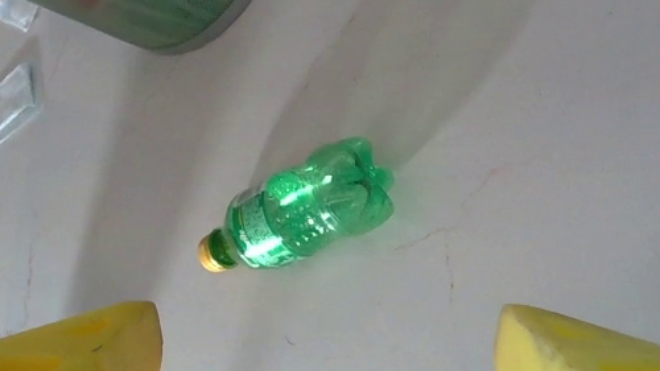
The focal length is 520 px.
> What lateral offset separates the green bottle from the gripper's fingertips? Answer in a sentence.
In the left-right direction, the green bottle is displaced from the claw by 0.2 inches left.
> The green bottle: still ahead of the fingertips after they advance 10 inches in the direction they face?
nope
